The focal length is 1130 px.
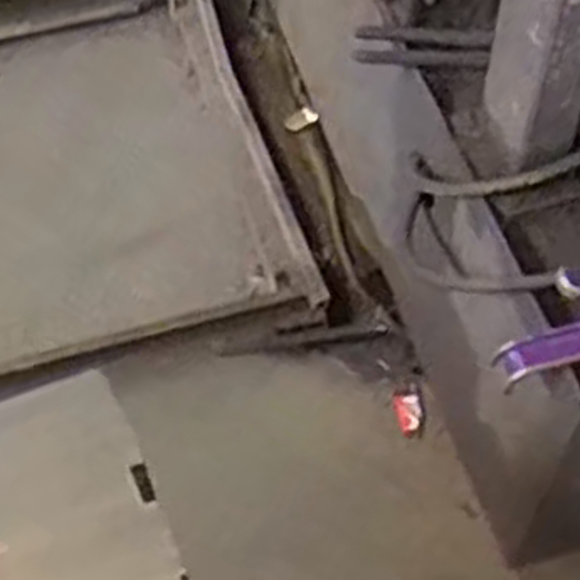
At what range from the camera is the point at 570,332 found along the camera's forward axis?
107.4 cm

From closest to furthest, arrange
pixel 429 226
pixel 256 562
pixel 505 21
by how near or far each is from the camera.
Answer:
pixel 505 21 → pixel 429 226 → pixel 256 562

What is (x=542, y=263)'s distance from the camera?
112.4cm

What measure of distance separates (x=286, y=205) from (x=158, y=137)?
350mm

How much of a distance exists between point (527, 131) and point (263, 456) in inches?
26.45

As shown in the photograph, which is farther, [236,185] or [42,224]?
[42,224]

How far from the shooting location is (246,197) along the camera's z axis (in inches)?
66.92

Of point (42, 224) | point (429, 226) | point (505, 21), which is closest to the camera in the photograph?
point (505, 21)

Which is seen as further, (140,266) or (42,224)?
(42,224)

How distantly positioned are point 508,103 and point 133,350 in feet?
2.103

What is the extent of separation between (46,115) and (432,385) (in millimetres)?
844

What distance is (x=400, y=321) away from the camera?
1.625m

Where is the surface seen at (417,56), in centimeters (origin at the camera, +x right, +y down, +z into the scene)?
(15.0, -27.3, 129.7)

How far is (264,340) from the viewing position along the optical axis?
1.586 m

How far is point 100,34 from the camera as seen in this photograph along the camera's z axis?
6.645ft

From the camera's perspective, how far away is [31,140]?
1.929m

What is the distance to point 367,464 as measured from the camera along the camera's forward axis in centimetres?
158.9

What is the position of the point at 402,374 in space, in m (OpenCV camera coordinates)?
(0.158, 0.117, 1.611)

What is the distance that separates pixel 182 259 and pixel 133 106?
0.389 m

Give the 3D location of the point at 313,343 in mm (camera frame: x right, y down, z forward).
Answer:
(33, 74, 1602)

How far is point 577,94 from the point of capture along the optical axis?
103.5 cm

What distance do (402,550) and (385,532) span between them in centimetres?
3.2

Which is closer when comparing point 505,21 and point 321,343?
point 505,21
